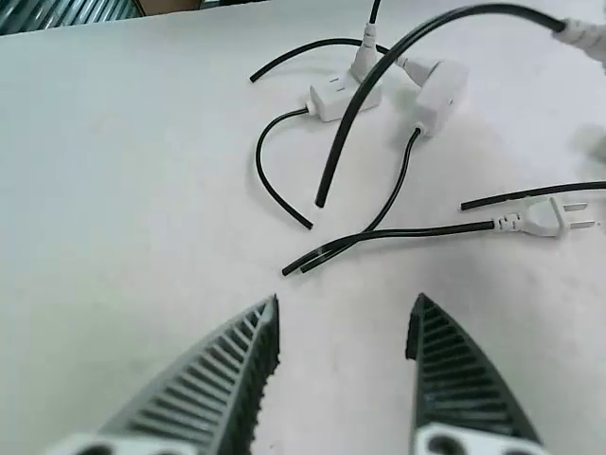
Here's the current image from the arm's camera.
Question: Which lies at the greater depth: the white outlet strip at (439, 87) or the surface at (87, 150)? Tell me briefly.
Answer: The farther one is the surface at (87, 150).

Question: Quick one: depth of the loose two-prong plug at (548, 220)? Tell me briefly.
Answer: 24.3 cm.

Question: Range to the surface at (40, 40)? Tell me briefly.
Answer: Maybe 43.9 cm.

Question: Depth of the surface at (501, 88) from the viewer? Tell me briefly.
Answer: Looks like 31.6 cm.

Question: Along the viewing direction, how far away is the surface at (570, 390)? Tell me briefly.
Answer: I'd say 20.4 cm.

